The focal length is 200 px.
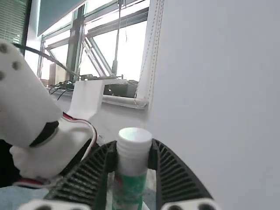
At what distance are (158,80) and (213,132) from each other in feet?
0.713

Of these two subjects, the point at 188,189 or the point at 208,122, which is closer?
the point at 188,189

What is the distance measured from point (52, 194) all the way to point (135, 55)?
819mm

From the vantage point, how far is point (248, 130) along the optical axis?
1.376 ft

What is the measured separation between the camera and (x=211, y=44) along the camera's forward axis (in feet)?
1.557

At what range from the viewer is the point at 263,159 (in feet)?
1.317

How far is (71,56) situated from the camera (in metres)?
1.314

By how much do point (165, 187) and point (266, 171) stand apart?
40.4cm

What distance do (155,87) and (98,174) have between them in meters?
0.512

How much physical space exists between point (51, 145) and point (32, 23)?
1972 millimetres

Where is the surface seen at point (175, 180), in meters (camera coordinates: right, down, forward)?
(0.014, 0.034, 0.089)

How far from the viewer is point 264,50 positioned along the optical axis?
1.308ft

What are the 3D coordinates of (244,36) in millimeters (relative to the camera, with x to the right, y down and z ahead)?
(215, -147, 424)

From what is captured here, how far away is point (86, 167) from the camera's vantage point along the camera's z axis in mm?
94

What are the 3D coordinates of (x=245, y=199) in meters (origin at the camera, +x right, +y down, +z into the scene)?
(0.216, 0.201, 0.422)

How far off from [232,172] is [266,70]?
22.9 cm

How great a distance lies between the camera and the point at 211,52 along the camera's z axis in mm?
473

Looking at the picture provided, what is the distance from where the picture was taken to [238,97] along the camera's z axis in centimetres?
43.4

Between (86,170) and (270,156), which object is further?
(270,156)

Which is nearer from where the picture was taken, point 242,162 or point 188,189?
point 188,189

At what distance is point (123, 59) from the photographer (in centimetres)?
90.9
